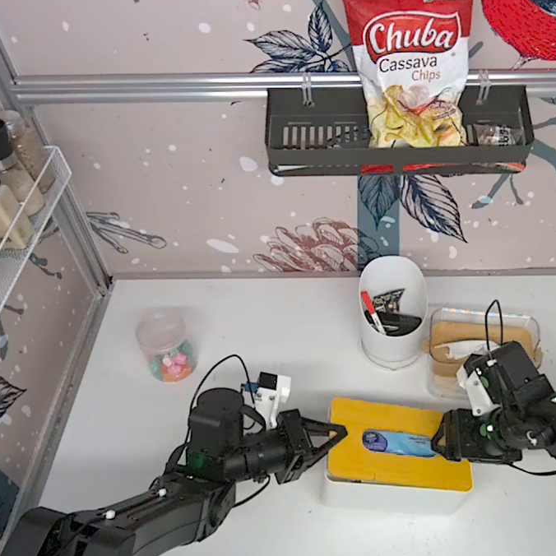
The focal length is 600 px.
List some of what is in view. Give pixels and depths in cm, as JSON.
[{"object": "white pen holder cup", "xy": [392, 289], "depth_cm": 105.4}, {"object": "clear jar with candies", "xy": [169, 342], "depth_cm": 100.6}]
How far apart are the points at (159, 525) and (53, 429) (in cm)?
61.5
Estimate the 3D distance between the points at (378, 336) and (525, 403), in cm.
36.0
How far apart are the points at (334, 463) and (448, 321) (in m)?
0.356
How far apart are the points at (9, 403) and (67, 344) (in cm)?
20.9
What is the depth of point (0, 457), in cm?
94.9
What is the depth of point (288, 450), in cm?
77.5
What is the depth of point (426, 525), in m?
0.896
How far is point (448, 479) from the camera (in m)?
0.837
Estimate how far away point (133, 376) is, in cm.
106.8
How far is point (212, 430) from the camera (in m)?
0.693
